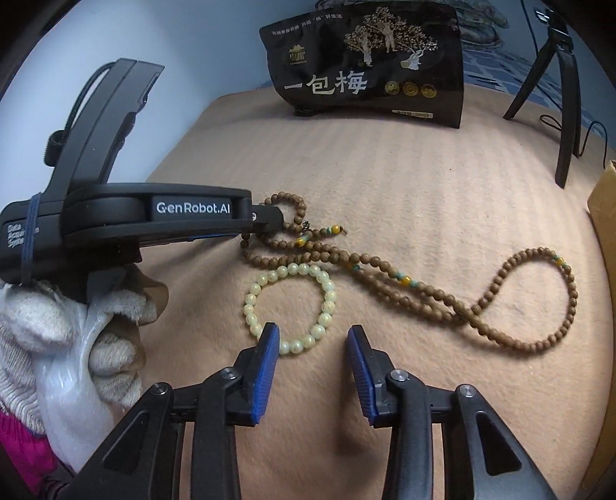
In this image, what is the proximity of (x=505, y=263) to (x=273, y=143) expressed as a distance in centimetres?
26.2

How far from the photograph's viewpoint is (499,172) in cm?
14.7

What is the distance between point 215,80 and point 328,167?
1.516 feet

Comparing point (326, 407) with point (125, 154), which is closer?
point (326, 407)

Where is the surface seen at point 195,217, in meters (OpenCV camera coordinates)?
(-0.045, -0.019, 0.083)

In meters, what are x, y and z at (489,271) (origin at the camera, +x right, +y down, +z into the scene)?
(0.111, 0.002, 0.116)

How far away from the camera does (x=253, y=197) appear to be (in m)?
0.208

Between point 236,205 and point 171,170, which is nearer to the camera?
point 236,205

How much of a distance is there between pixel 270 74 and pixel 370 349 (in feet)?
1.092

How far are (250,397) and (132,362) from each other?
0.080 m

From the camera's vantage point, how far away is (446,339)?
10.7 centimetres

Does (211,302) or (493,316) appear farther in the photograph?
(211,302)

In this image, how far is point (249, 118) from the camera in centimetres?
32.1

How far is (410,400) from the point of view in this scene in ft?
0.198

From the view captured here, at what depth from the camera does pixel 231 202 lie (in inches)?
3.94

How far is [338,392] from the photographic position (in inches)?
4.41

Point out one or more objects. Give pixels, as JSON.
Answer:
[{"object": "black tripod", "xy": [566, 108]}, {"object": "long brown wooden bead necklace", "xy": [431, 296]}, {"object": "cream bead bracelet", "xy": [289, 308]}]

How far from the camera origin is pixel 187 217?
0.263 ft
